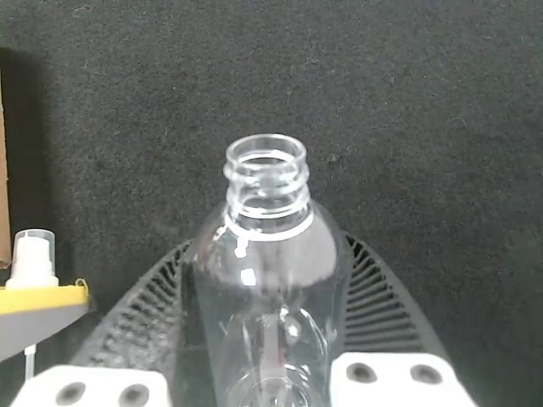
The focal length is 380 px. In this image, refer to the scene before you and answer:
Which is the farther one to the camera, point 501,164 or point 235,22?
point 235,22

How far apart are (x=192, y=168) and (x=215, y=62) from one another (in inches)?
2.82

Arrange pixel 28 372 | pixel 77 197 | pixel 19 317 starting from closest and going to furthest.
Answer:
1. pixel 19 317
2. pixel 28 372
3. pixel 77 197

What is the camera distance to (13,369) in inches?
7.38

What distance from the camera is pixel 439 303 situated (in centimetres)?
18.3

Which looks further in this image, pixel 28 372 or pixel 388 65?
pixel 388 65

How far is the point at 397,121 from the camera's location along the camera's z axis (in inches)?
8.49

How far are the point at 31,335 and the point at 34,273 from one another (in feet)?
0.163

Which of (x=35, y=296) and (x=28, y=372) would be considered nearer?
(x=35, y=296)

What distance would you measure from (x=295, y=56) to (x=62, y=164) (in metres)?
0.152

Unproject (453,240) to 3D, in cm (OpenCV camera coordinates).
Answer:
(9.3, 2.0, 19.2)

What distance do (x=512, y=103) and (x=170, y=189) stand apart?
0.195m

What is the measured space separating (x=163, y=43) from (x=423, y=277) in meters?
0.206

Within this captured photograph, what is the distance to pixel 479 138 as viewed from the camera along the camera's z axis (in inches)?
8.20

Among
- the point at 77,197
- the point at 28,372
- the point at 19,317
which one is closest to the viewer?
the point at 19,317

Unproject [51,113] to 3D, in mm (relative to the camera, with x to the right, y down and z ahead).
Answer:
(-131, -53, 236)

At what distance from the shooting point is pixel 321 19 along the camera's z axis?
0.243 m

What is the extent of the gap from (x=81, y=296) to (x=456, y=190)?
0.189m

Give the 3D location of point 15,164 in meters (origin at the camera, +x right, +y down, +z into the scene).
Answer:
(-0.146, -0.020, 0.225)

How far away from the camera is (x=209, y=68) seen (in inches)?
9.34

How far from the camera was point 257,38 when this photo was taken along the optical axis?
242 millimetres

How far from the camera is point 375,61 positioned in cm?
22.9

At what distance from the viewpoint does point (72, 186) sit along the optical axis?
0.218m
